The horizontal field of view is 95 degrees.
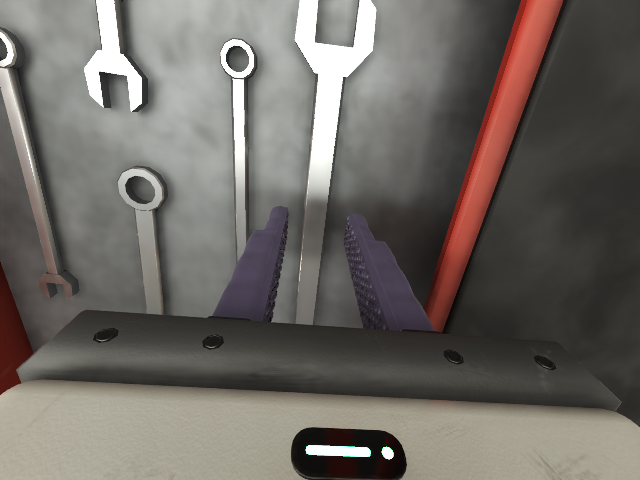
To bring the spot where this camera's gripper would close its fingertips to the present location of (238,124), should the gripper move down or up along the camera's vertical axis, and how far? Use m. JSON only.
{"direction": "up", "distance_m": 0.068}

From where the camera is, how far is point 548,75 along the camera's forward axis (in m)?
0.10

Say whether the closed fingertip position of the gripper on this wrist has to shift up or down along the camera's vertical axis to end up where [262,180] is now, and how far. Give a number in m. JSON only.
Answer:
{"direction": "up", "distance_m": 0.035}

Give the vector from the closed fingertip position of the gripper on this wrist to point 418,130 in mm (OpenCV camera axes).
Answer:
(72, -68, 2)

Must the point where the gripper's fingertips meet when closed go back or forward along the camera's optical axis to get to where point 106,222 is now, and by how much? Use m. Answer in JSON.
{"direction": "forward", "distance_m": 0.024}

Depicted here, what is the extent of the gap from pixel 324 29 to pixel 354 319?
0.745 feet

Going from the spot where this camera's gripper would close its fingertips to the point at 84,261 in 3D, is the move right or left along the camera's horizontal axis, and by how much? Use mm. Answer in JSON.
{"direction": "left", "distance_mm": 193}

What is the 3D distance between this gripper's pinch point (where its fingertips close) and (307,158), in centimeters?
5.1

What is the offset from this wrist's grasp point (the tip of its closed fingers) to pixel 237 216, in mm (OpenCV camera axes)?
(-60, -8, 17)

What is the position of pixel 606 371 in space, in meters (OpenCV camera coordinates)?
(0.160, 0.073, 0.165)

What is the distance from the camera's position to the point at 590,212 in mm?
125

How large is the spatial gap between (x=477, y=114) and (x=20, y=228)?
0.35 m

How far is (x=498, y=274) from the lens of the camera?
0.450ft

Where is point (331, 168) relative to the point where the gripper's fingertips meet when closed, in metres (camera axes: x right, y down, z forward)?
(0.010, -0.041, 0.004)

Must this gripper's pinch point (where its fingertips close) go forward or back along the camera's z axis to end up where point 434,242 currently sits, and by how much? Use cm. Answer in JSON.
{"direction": "forward", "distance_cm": 3.8}

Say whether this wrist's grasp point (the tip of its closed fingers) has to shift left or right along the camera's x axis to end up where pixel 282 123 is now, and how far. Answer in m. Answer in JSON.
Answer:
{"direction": "left", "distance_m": 0.024}

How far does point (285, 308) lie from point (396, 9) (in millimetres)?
235

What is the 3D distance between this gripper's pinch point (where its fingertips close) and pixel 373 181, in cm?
5.7

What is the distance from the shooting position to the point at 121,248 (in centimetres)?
24.1

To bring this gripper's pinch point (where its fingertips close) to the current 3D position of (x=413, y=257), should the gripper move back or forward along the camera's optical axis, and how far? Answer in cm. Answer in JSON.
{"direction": "forward", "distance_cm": 4.4}
